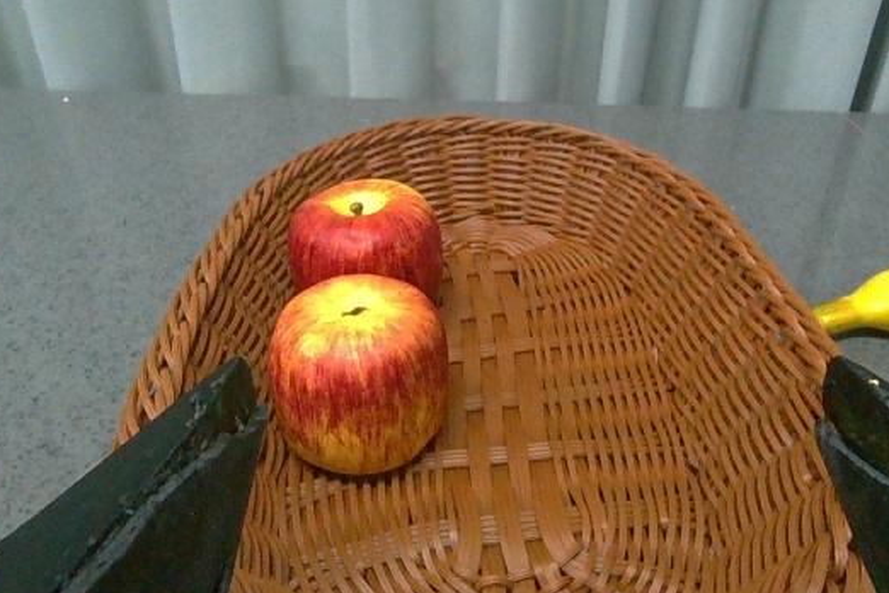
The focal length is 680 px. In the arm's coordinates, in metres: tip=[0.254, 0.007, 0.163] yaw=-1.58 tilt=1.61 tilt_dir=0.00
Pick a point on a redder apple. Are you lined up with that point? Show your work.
Redder apple: at (367, 237)
Where the gripper would land if it went straight down: below the image
Gap right in the image ≈ -0.050 m
Gap up in the image ≈ 0.172 m
Image right, in the arm's axes = (cos(yaw), sin(yaw)) = (cos(-1.58), sin(-1.58)) = (-0.009, -1.000)
Image up, in the arm's axes = (-sin(yaw), cos(yaw)) = (1.000, -0.009)
Move = gap right × image right + gap up × image up = -0.050 × (-0.009, -1.000) + 0.172 × (1.000, -0.009) = (0.172, 0.048) m
Goal = tip + move = (0.254, 0.007) + (0.172, 0.048) = (0.426, 0.055) m
Distance to move = √(0.172² + 0.048²) = 0.179 m
Lined up (within 0.02 m)? 0.179 ≥ 0.02, so no
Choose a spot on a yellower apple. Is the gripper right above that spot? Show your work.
Yellower apple: at (360, 374)
Where the gripper would land if it went straight down: below the image
Gap right in the image ≈ -0.043 m
Gap up in the image ≈ 0.097 m
Image right, in the arm's axes = (cos(yaw), sin(yaw)) = (cos(-1.58), sin(-1.58)) = (-0.009, -1.000)
Image up, in the arm's axes = (-sin(yaw), cos(yaw)) = (1.000, -0.009)
Move = gap right × image right + gap up × image up = -0.043 × (-0.009, -1.000) + 0.097 × (1.000, -0.009) = (0.097, 0.042) m
Goal = tip + move = (0.254, 0.007) + (0.097, 0.042) = (0.351, 0.049) m
Distance to move = √(0.097² + 0.042²) = 0.106 m
Lined up (within 0.02 m)? 0.106 ≥ 0.02, so no
